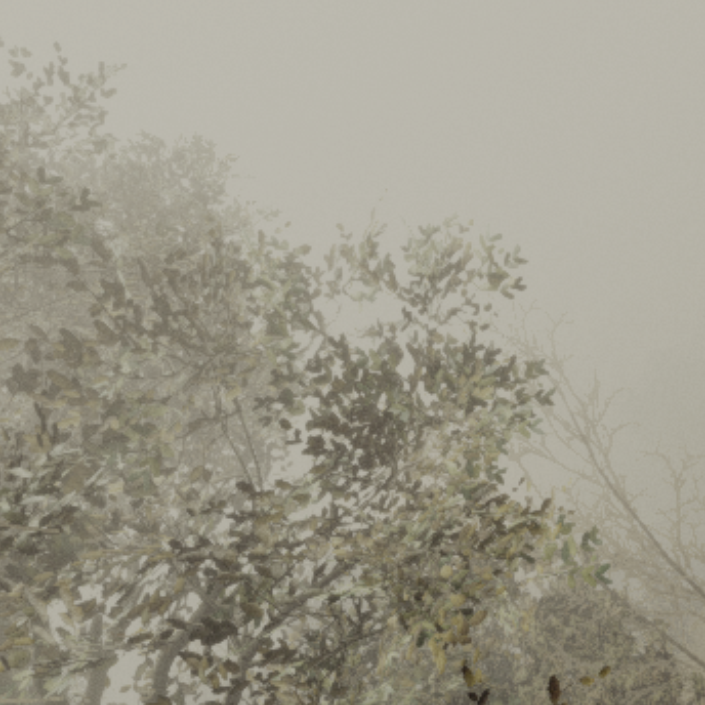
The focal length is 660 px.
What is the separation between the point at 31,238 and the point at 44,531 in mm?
2236

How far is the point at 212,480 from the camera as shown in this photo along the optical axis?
6840mm

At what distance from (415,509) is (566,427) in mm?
8129

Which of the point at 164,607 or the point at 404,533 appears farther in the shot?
the point at 404,533

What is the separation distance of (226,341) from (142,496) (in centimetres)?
160

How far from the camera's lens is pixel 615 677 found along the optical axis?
1098 centimetres

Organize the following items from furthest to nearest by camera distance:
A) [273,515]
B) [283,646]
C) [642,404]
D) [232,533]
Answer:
1. [642,404]
2. [283,646]
3. [232,533]
4. [273,515]

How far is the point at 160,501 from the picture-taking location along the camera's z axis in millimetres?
7059

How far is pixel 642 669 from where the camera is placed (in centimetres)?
1105

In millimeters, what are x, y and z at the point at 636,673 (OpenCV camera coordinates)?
(5067, 5654, 11171)

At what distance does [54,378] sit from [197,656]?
257cm

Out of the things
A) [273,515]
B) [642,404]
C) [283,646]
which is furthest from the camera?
[642,404]

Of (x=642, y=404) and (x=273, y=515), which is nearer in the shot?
(x=273, y=515)

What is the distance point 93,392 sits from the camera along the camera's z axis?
6262 mm

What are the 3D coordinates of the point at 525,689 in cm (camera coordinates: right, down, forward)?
(311, 586, 1141)

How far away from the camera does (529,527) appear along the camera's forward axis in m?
5.55

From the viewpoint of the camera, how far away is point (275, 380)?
6.49m

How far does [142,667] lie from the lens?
7219 millimetres

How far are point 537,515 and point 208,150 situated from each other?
920cm

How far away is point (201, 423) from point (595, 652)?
876 centimetres

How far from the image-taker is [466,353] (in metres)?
6.11

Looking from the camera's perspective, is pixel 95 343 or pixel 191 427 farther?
pixel 191 427
